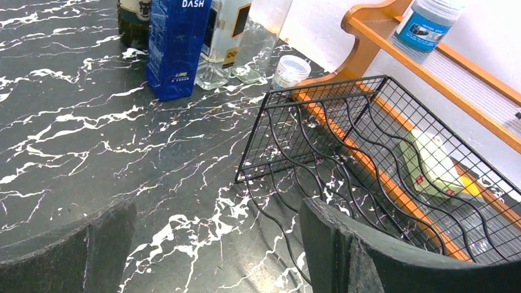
Measure how far the bottle seen at (216, 41) is from the gripper's fingertips. Report lengths in cm. Use a full sentence.
=> From the end effector fingertips to the bottle seen at (216, 41) it is 36.2 cm.
